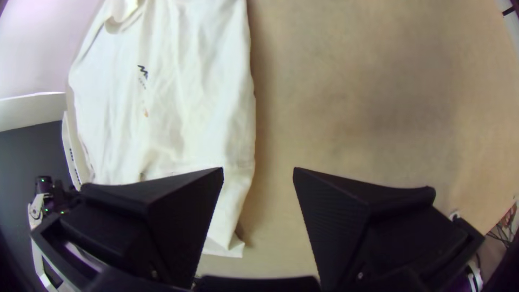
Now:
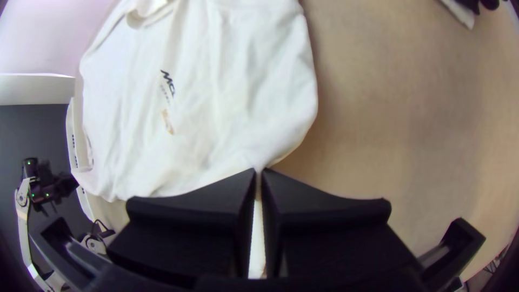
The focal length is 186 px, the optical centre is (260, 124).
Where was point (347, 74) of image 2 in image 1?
[288, 37]
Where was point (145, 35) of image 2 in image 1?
[123, 38]
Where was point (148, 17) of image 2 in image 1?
[123, 21]
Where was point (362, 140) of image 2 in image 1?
[311, 94]
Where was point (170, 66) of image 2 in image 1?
[144, 61]
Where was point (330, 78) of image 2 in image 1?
[273, 42]
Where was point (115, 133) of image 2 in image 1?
[106, 132]
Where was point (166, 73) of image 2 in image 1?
[142, 66]
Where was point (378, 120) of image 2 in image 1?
[323, 72]
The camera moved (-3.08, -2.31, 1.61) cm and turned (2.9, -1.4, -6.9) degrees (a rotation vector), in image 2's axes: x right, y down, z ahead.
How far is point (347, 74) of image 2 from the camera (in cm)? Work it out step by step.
Same point in image 1: (288, 37)
Lens distortion: too large to triangulate
Estimated depth ≈ 12.4 cm
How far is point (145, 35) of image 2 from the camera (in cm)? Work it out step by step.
Same point in image 1: (123, 38)
Lens distortion: too large to triangulate
Estimated depth ≈ 22.3 cm
